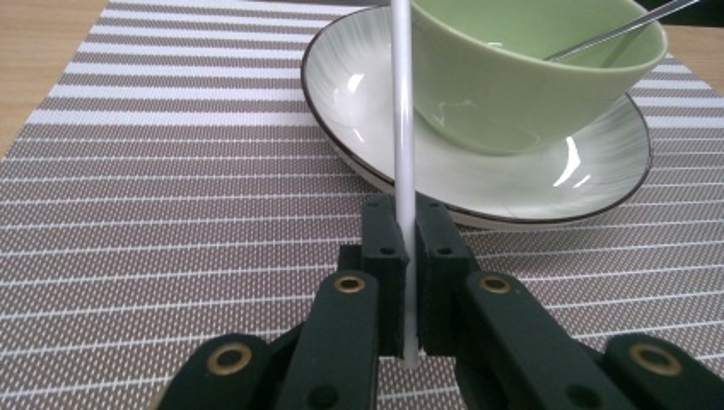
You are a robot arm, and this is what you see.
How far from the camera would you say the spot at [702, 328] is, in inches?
6.1 inches.
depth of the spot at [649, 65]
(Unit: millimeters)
136 millimeters.
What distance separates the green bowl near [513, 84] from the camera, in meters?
0.138 meters.
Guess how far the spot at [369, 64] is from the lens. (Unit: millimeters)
228 millimeters.
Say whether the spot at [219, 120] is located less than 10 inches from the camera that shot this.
Yes.
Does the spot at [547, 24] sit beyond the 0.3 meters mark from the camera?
No.
